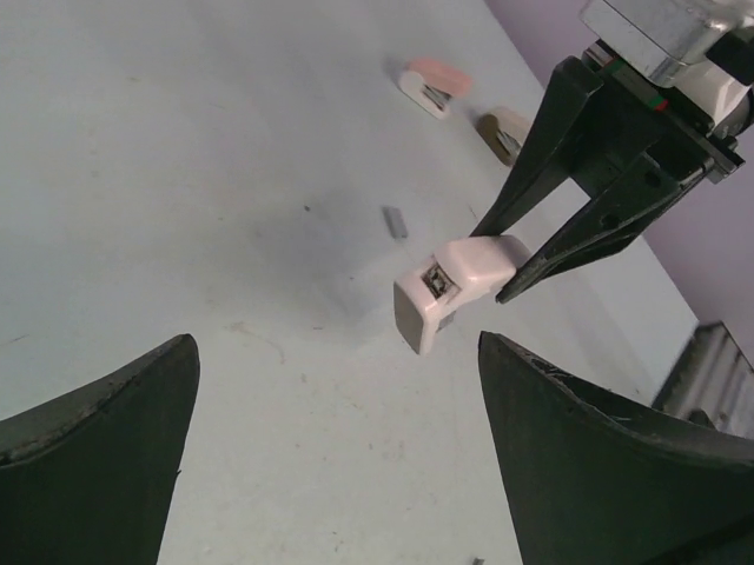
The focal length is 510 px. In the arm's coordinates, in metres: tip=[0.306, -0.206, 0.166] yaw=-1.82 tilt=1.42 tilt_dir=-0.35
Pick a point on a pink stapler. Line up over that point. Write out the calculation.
Pink stapler: at (435, 82)
Where the gripper would land: (186, 444)
Gap right in the image ≈ 0.186 m
Gap up in the image ≈ 0.362 m
Image right, in the arm's axes = (cos(yaw), sin(yaw)) = (cos(-1.82), sin(-1.82)) = (-0.247, -0.969)
Image up, in the arm's axes = (-sin(yaw), cos(yaw)) = (0.969, -0.247)
Move = gap right * image right + gap up * image up = 0.186 * (-0.247, -0.969) + 0.362 * (0.969, -0.247) = (0.305, -0.270) m
New position = tip + move = (0.306, -0.206) + (0.305, -0.270) = (0.611, -0.476) m
Length of the move = sqrt(0.305^2 + (-0.270)^2) = 0.407 m
Lined up before moving (within 0.02 m)? 0.407 >= 0.02, so no
